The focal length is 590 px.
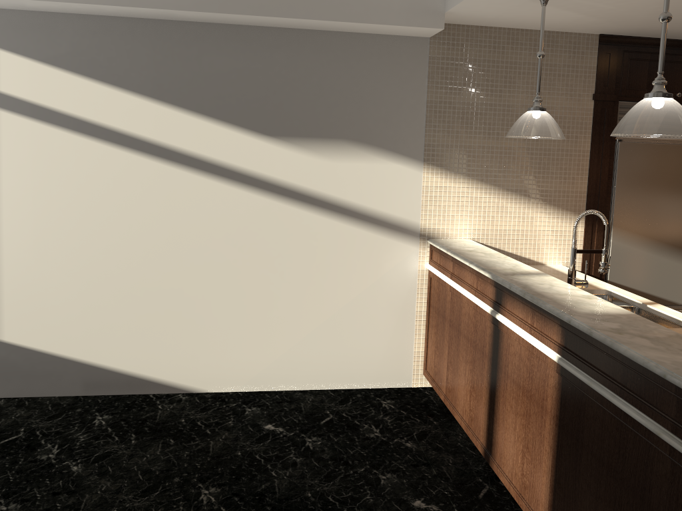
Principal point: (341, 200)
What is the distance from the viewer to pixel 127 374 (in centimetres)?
395

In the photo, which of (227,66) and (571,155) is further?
(571,155)

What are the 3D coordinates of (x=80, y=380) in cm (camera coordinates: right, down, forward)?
(-173, 120, 391)

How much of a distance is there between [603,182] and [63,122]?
12.3ft

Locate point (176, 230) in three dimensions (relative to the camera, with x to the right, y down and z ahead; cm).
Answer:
(-109, 20, 391)

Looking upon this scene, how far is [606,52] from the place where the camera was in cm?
422

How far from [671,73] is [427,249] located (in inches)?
87.8

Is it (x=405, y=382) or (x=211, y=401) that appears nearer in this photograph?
(x=211, y=401)

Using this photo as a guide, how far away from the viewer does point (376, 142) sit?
405cm

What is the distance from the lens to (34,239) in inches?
149

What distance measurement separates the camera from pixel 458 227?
4197 millimetres

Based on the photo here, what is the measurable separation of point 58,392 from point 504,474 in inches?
113

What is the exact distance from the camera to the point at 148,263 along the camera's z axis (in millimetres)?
3903

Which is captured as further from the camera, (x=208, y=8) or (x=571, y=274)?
(x=208, y=8)

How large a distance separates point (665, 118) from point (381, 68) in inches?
84.5

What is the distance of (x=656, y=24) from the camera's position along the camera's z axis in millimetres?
3846

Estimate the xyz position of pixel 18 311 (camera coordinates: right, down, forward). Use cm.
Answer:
(-209, 72, 381)

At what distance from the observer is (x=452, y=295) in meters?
3.72

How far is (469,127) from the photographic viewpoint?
414 cm

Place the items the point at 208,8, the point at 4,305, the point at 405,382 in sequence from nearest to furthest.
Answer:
the point at 208,8
the point at 4,305
the point at 405,382

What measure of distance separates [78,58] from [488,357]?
10.0ft

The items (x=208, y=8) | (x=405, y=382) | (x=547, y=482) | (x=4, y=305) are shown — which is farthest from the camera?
(x=405, y=382)

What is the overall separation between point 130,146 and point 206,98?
583 mm
